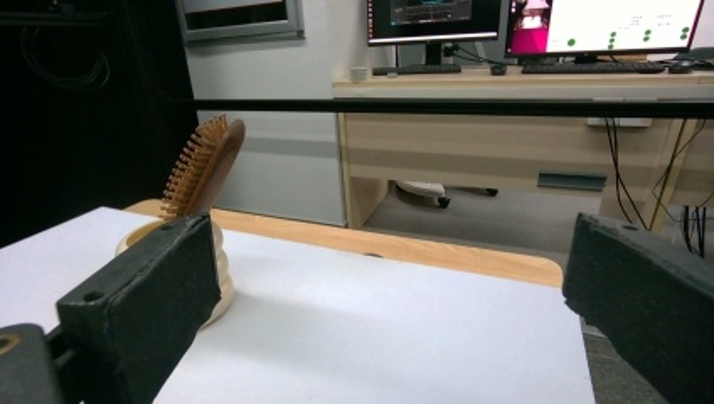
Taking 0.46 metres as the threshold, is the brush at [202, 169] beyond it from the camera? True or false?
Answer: false
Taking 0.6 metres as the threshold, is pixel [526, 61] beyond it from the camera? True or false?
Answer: true
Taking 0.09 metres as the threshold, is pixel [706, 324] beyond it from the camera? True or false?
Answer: false
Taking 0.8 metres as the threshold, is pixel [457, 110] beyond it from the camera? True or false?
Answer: true
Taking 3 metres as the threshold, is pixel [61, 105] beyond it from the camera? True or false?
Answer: false
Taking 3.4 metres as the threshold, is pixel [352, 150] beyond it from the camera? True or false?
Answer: false
